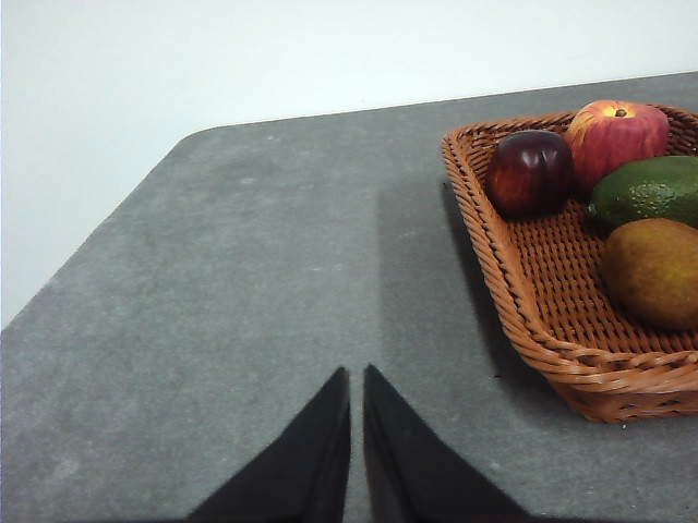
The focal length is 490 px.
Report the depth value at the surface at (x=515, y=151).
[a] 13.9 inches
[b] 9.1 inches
[a]
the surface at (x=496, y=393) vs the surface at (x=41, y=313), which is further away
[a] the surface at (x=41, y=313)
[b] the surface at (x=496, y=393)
[a]
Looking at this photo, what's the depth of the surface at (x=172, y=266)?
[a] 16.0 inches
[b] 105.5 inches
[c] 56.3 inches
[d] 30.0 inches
[a]
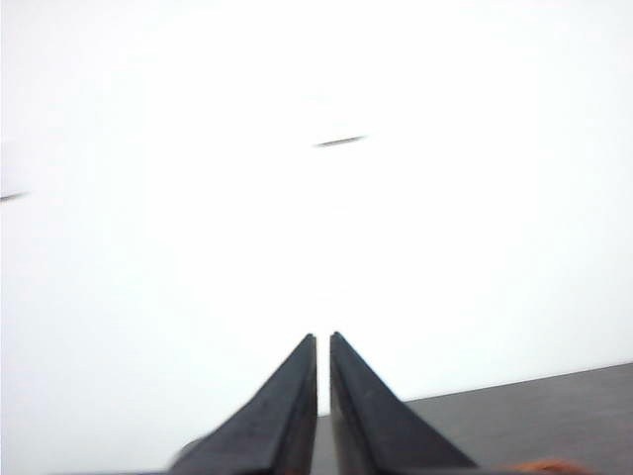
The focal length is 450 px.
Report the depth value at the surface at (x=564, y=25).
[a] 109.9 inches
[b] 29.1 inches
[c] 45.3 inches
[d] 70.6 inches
[b]
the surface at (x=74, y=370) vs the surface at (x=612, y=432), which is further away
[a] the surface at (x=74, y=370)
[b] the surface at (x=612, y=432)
[a]
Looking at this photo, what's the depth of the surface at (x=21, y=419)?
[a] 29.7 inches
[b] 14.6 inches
[a]
